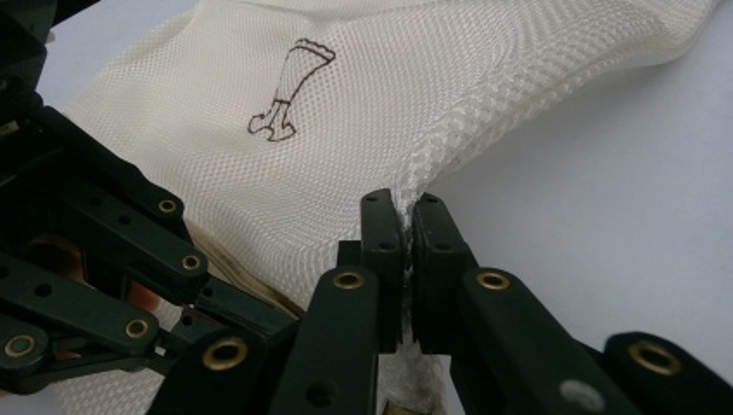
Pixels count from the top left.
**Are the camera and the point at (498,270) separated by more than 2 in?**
yes

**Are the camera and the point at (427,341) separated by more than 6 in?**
no

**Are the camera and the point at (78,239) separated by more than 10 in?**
no

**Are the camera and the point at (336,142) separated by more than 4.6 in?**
yes

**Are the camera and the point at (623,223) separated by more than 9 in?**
no

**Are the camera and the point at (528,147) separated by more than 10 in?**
no

